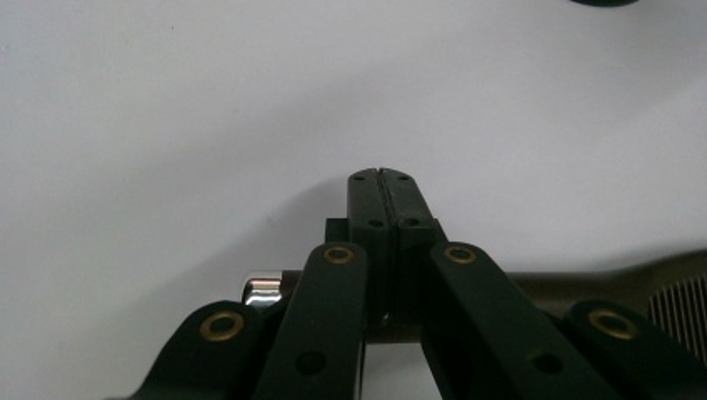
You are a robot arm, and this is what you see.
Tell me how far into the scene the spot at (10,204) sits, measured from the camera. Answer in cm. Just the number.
10.4
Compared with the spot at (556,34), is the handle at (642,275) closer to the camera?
Yes.
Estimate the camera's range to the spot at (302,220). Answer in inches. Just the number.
4.5
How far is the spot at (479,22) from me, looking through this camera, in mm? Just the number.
150
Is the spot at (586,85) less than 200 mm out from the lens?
Yes.
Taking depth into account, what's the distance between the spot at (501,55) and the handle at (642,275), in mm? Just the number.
94
